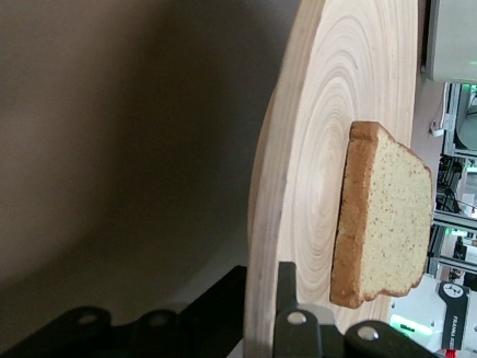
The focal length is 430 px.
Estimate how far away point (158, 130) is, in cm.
19.1
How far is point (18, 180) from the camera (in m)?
0.136
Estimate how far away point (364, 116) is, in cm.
27.2
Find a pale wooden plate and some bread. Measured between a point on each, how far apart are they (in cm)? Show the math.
Pale wooden plate: at (349, 64), depth: about 23.6 cm
Bread: at (385, 217), depth: about 26.8 cm
Offset in the image plane: about 9.6 cm
Depth offset = 26.8 - 23.6 = 3.2 cm
Total distance = sqrt(offset in the image plane^2 + depth offset^2) = sqrt(9.6^2 + 3.2^2) = 10.1 cm
